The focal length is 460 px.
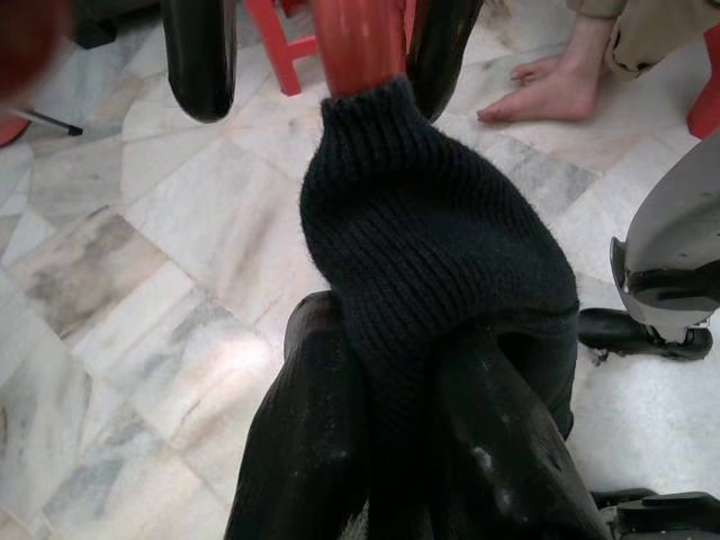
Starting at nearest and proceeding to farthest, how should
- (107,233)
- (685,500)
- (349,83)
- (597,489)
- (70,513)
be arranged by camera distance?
(349,83) → (685,500) → (597,489) → (70,513) → (107,233)

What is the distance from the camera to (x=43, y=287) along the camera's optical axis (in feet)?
3.585

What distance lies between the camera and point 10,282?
1.129 meters

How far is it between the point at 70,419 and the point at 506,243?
111.5 cm

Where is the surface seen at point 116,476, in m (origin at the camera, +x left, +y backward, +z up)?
(0.472, -0.863, -0.399)

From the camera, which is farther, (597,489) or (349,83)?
(597,489)

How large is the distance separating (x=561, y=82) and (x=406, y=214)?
3.043 feet

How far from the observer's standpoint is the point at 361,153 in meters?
0.063

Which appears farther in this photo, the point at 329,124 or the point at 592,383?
the point at 592,383

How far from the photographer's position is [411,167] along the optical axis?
0.214 feet

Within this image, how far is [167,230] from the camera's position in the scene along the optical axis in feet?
3.468

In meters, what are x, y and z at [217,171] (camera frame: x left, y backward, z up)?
(0.348, -1.086, 0.232)

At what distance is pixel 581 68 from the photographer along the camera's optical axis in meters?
0.829

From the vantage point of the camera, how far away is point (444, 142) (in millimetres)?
66

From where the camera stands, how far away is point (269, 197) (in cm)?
101.6

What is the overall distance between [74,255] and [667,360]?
4.106 ft

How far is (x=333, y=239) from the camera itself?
68 millimetres

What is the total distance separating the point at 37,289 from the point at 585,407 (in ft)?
3.977

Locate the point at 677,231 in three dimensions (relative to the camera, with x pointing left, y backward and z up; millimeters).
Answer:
(-245, -351, 29)

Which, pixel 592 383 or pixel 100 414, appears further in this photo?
pixel 100 414

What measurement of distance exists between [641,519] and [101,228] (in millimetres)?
1186

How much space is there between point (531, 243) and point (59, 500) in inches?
43.64

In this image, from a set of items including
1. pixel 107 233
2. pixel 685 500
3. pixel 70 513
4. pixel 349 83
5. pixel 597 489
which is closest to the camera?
pixel 349 83
